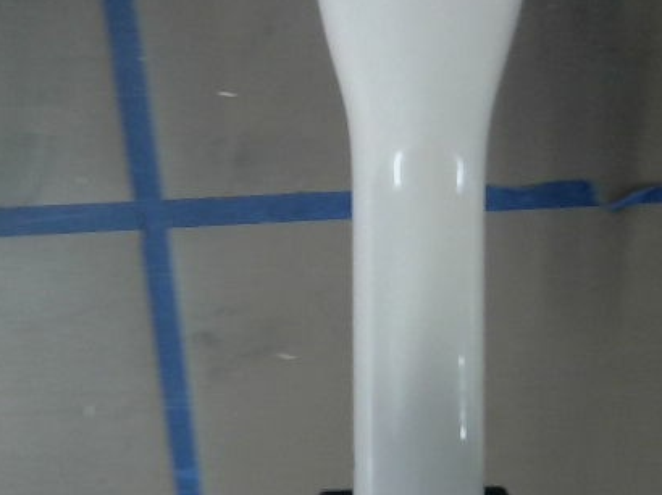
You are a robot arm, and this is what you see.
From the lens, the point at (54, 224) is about 25.2 centimetres away.
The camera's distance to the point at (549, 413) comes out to 28.9 centimetres.
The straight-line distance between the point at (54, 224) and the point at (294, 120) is 8.7 centimetres.
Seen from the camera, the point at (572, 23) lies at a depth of 24.0 centimetres.
